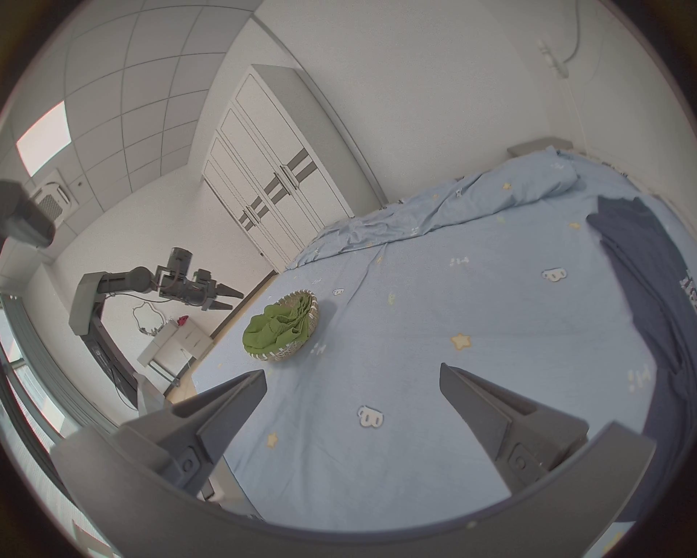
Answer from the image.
How far back is pixel column 200, row 256 relative to pixel column 472, row 201, as seen by the camera? Report lengths in centimetres.
Answer:
196.3
Let me know how far beyond pixel column 475, row 316 pixel column 243, row 250 sits along the viewing direction. Report lengths in centimetres.
Answer:
272.3
How far is pixel column 424, row 208 away from pixel column 200, row 256? Report lengths in centimetres.
Answer:
320.4
Tell me whether pixel column 519, row 258 is closer to the camera than pixel column 424, row 208. Yes or no?
Answer:
yes
the camera and pixel column 343, row 203 less than 82 centimeters apart? Yes or no?
Answer:
no
